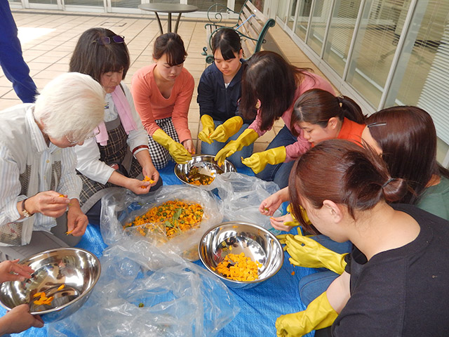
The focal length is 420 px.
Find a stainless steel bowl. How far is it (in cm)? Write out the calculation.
Pixel: (240, 243)
Opposite edges: (200, 242), (283, 257)
Apparent size = √((283 − 200)² + (257 − 242)²) = 84 px
True size ≈ 32.7 cm
Depth = focal length × true size ÷ apparent size = 420 × 32.7 ÷ 84 = 163.5 cm
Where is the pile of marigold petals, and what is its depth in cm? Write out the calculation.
Pixel: (169, 217)
Opposite edges: (123, 226), (203, 212)
Apparent size = √((203 − 123)² + (226 − 212)²) = 81 px
True size ≈ 32.1 cm
Depth = focal length × true size ÷ apparent size = 420 × 32.1 ÷ 81 = 166.4 cm
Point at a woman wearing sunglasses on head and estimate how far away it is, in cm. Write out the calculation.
Pixel: (114, 126)
Opposite edges: (99, 222), (103, 28)
Apparent size = √((103 − 99)² + (222 − 28)²) = 194 px
True size ≈ 78.5 cm
Depth = focal length × true size ÷ apparent size = 420 × 78.5 ÷ 194 = 169.9 cm
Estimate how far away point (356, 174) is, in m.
1.012
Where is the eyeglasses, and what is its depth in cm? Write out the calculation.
Pixel: (85, 138)
Opposite edges: (69, 142), (99, 132)
Apparent size = √((99 − 69)² + (142 − 132)²) = 32 px
True size ≈ 10.7 cm
Depth = focal length × true size ÷ apparent size = 420 × 10.7 ÷ 32 = 140.4 cm
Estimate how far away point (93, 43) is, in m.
1.498
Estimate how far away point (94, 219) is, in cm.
172.5
